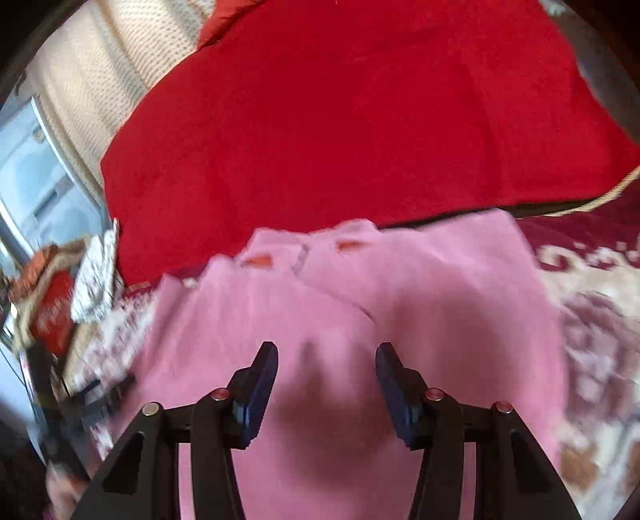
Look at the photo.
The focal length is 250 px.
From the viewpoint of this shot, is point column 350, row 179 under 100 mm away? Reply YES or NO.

NO.

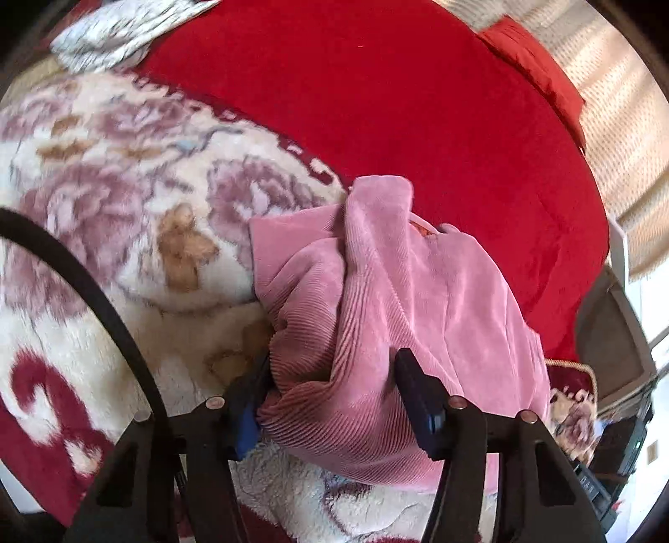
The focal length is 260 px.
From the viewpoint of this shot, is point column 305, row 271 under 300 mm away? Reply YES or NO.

YES.

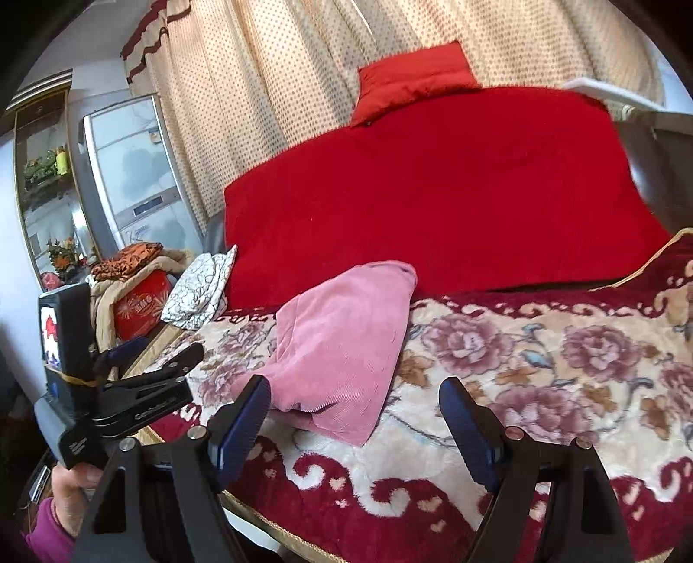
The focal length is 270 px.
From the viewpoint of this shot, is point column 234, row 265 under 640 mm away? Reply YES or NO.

NO.

